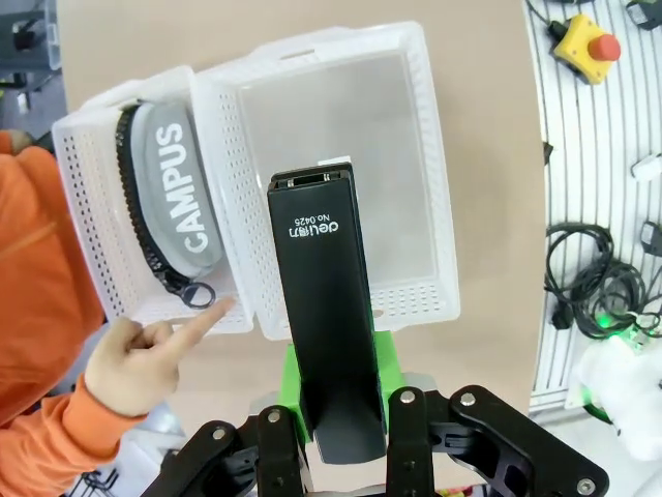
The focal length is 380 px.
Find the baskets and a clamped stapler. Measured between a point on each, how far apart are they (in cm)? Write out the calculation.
Baskets: at (414, 300), depth ≈ 40.8 cm
Clamped stapler: at (323, 300), depth ≈ 12.0 cm
Offset across the image ≈ 10.1 cm
Depth offset = 40.8 - 12.0 = 28.8 cm
Distance = √(offset across the image² + depth offset²) = √(10.1² + 28.8²) = 30.5 cm
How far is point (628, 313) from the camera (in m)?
0.505
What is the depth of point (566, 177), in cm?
48.9
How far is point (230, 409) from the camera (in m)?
0.564
